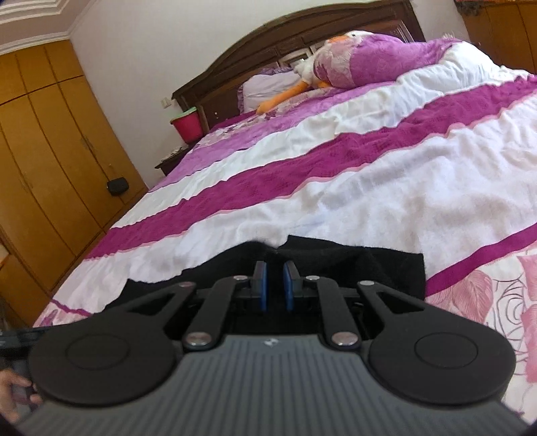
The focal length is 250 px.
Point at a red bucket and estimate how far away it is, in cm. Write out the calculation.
Location: (188, 123)
Endpoints: (179, 134), (200, 120)
Apparent size = sqrt((200 - 179)^2 + (134 - 120)^2) = 25 px
Actual size: about 20.3 cm
Depth = focal length * actual size / apparent size = 250 * 20.3 / 25 = 203.0 cm
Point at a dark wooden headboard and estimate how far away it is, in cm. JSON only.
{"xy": [302, 36], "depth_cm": 154.3}
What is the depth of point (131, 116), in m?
2.14
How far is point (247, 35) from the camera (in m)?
1.59
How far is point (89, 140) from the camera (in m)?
1.92
